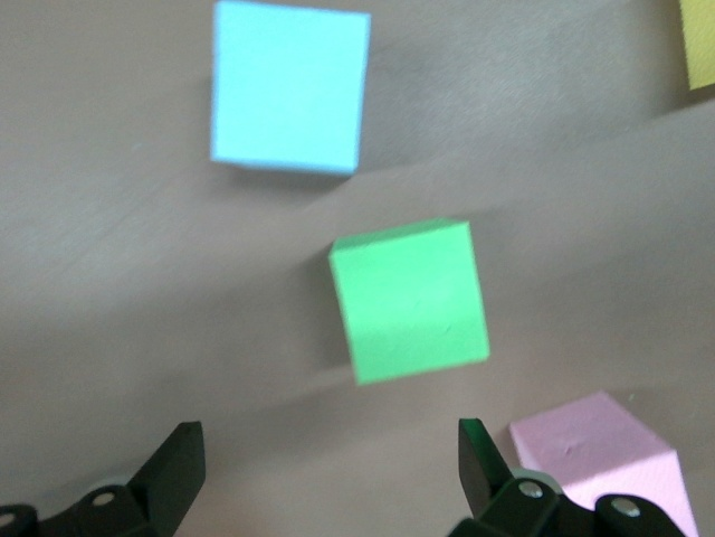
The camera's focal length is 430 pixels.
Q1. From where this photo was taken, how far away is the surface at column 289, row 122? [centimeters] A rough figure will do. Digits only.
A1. 18

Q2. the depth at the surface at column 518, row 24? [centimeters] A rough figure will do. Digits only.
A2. 22

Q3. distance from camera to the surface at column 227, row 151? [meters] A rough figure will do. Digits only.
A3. 0.18

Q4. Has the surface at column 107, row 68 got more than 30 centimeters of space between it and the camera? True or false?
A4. False

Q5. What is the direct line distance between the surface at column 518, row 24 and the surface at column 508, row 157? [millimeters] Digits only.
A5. 68

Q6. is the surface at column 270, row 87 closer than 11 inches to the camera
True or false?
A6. True

